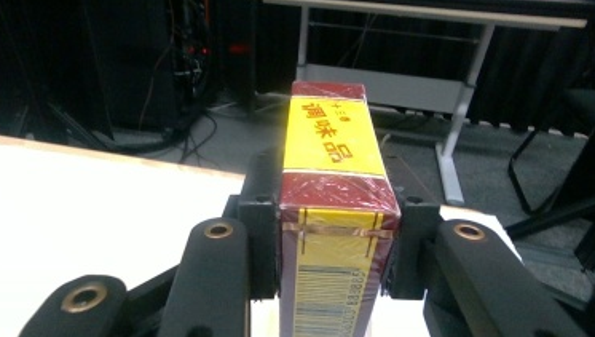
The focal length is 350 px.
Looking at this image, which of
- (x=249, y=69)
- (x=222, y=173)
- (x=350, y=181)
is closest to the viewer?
(x=350, y=181)

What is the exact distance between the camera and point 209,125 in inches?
76.14

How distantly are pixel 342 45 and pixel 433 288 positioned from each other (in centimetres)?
179.7

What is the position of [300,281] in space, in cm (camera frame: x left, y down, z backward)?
(-0.1, 2.5, -7.6)

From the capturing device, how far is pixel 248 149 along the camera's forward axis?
5.751ft

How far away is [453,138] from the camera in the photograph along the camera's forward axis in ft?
5.63

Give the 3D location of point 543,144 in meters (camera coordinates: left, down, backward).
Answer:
(-1.457, -0.142, -2.081)

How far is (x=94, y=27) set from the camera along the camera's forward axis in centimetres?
126.1

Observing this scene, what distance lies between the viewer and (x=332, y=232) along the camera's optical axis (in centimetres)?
6.5

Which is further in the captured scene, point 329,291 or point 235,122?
point 235,122

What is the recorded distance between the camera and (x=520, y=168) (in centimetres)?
183.9

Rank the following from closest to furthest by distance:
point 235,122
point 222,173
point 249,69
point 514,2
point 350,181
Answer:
point 350,181 < point 222,173 < point 514,2 < point 249,69 < point 235,122

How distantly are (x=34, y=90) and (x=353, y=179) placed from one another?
1662mm

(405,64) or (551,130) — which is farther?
(551,130)

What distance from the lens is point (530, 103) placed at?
2.03 metres

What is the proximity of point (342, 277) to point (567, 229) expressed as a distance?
1.76 meters

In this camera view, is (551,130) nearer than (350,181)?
No

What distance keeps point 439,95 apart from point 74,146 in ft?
5.57

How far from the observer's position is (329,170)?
69 mm

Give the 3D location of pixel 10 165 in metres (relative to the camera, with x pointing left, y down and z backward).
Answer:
(0.369, -0.004, -0.433)

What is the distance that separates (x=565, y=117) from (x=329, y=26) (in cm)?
155.9

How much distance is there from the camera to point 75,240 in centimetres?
33.9

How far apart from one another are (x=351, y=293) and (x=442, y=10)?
1059 mm
